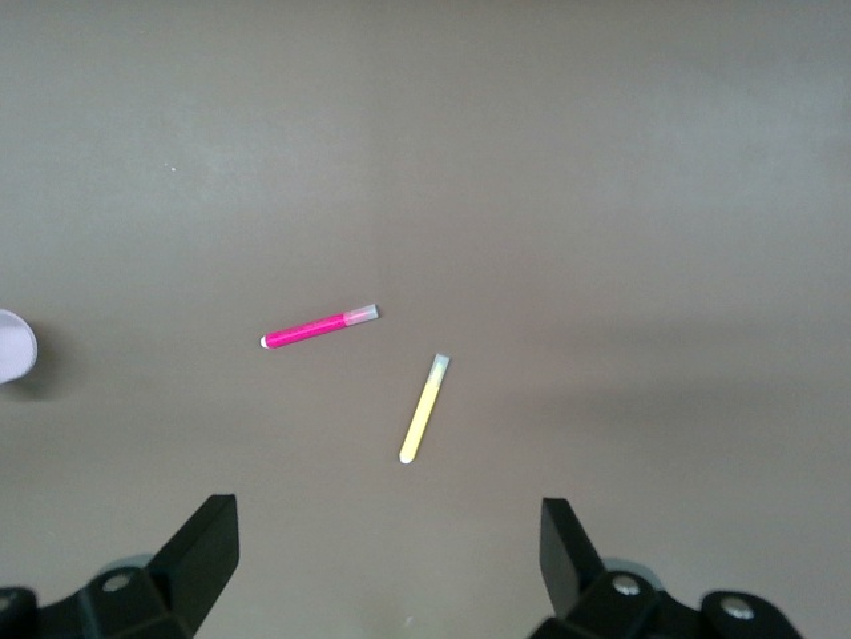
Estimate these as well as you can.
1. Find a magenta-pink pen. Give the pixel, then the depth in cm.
319,325, 57.0 cm
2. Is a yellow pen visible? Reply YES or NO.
YES
